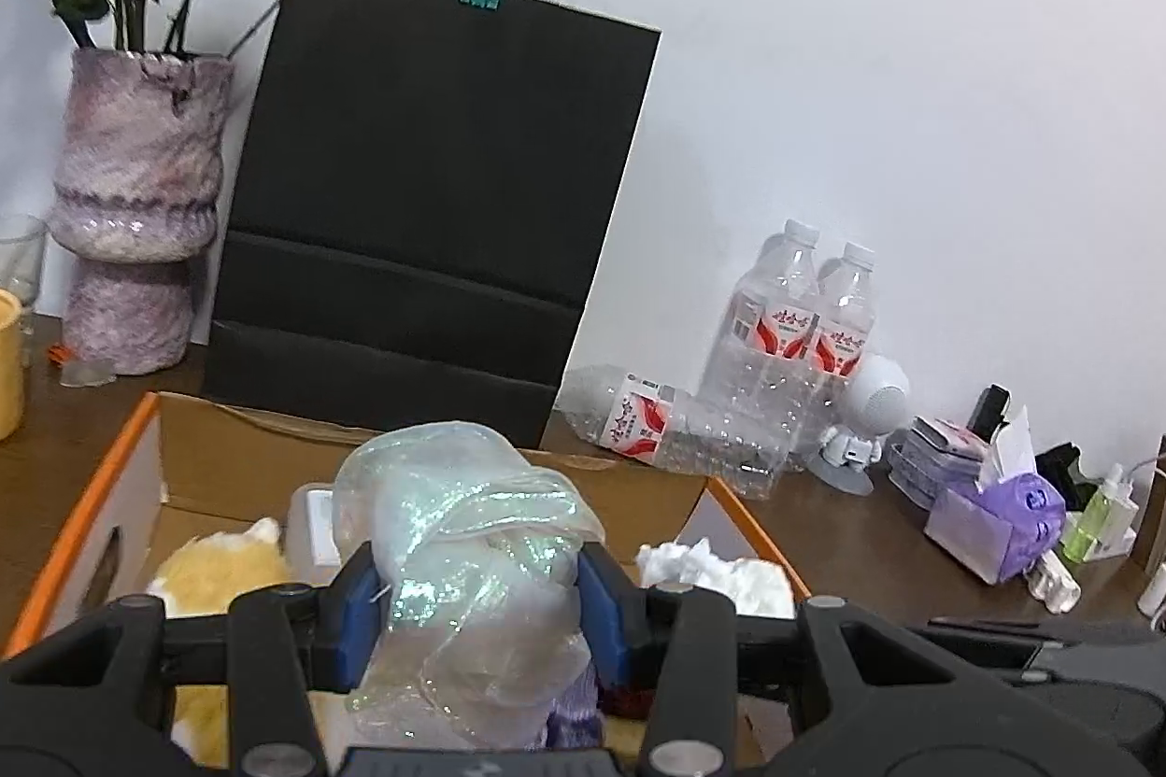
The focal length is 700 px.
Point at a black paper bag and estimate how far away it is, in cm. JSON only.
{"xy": [433, 209], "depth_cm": 45.4}
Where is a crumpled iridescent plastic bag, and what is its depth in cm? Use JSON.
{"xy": [472, 536], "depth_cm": 13.5}
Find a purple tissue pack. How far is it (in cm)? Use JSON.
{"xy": [995, 518], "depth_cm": 48.6}
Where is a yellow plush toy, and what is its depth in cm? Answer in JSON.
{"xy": [208, 573], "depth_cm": 21.7}
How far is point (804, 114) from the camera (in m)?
0.55
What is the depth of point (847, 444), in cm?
63.6
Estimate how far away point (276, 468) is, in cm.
36.2
